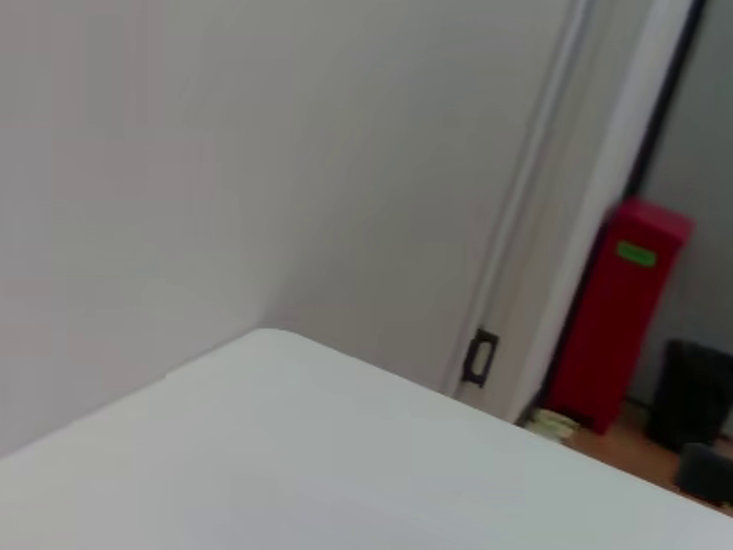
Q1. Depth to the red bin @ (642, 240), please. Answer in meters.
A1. Roughly 2.534 meters

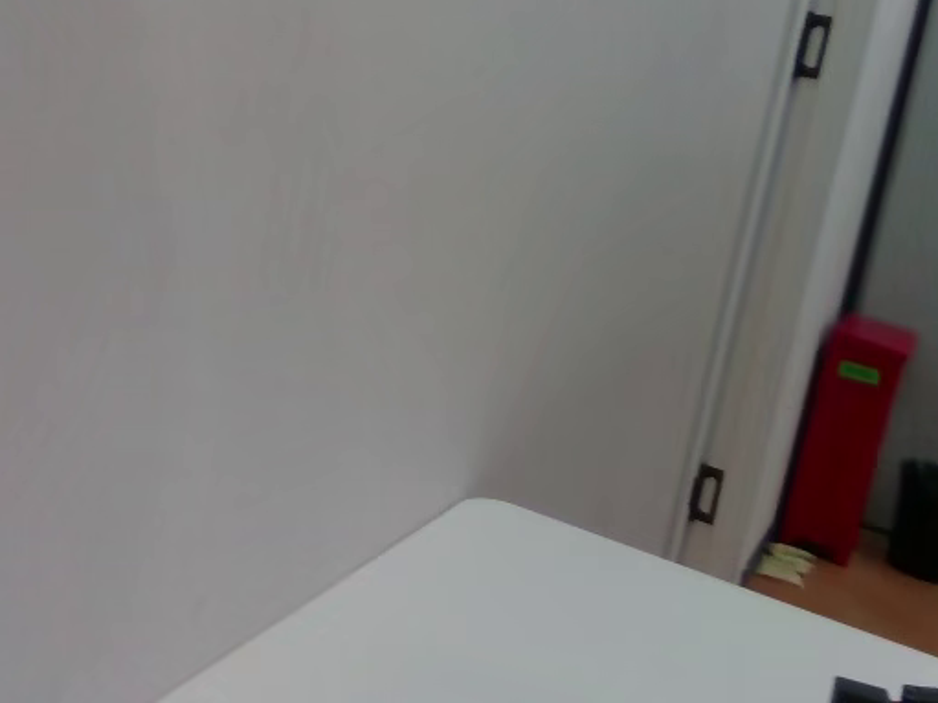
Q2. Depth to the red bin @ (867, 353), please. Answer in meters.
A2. Roughly 2.505 meters

